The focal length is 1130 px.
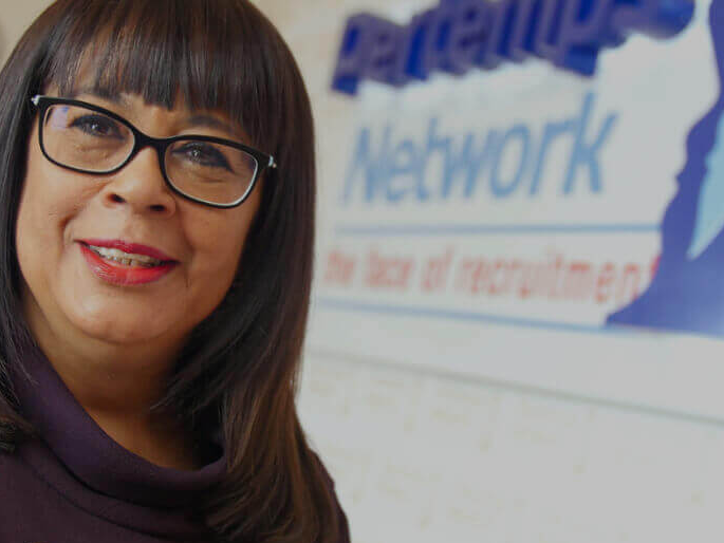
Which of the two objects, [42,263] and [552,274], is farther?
[552,274]

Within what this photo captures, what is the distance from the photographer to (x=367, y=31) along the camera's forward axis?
4.14 metres

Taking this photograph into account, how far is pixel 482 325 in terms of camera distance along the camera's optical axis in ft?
11.0

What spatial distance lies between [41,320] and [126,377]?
144mm

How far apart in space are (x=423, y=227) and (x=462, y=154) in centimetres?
27

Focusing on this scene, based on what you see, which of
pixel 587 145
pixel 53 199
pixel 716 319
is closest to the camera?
pixel 53 199

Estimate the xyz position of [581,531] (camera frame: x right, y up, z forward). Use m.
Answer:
(0.57, -0.68, 2.96)

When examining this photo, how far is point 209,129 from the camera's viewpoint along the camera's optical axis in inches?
58.1

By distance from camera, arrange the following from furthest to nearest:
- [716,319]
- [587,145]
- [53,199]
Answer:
[587,145]
[716,319]
[53,199]

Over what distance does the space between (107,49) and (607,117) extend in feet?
6.41

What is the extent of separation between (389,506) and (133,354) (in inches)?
87.2

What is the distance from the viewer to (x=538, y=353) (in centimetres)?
315

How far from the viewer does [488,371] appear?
3.29 meters

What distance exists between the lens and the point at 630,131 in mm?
3030

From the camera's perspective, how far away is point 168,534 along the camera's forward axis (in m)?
1.47

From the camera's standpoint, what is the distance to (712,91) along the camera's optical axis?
2795 millimetres

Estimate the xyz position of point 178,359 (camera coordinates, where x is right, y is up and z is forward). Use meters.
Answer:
(-0.27, -0.13, 1.66)

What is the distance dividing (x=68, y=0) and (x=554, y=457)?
2.03 m

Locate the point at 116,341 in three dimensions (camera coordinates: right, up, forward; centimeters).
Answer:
(-32, -9, 146)

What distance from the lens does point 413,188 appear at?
149 inches

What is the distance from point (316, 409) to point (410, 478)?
0.63 m

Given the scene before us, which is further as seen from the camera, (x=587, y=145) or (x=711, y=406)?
(x=587, y=145)

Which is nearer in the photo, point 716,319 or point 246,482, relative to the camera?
point 246,482
